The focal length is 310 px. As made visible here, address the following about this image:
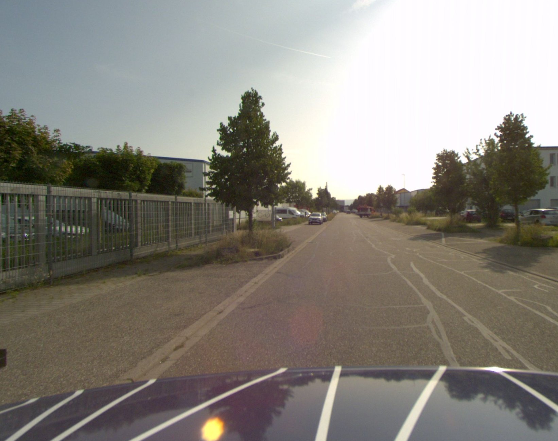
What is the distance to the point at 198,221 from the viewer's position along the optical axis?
1469cm

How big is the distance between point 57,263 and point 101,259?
1236mm

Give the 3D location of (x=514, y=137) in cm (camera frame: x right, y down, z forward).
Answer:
(1048, -368, 1187)

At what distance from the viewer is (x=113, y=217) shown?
9.55 meters

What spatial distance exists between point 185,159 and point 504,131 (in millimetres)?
33157

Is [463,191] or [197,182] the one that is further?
[197,182]

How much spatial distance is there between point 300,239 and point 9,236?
13497mm

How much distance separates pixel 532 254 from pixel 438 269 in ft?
15.6

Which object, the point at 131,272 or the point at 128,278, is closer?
the point at 128,278

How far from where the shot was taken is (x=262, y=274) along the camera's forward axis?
8776mm

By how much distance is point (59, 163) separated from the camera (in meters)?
9.09

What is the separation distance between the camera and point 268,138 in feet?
37.5

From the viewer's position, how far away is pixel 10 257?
7105mm

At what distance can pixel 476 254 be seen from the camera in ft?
33.9

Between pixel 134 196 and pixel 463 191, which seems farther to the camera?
pixel 463 191

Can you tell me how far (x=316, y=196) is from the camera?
54.1 metres

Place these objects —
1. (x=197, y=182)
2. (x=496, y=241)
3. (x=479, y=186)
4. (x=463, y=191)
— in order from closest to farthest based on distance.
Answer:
(x=496, y=241), (x=463, y=191), (x=479, y=186), (x=197, y=182)

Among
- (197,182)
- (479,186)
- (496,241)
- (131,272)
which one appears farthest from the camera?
(197,182)

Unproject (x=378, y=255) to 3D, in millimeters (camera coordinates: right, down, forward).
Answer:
(3733, 1294, 10938)

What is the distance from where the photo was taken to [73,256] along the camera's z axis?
8.50 meters

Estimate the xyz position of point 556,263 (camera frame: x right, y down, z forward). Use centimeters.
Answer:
(816, 128, 770)

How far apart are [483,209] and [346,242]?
14.1 metres

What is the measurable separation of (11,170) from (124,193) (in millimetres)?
3416
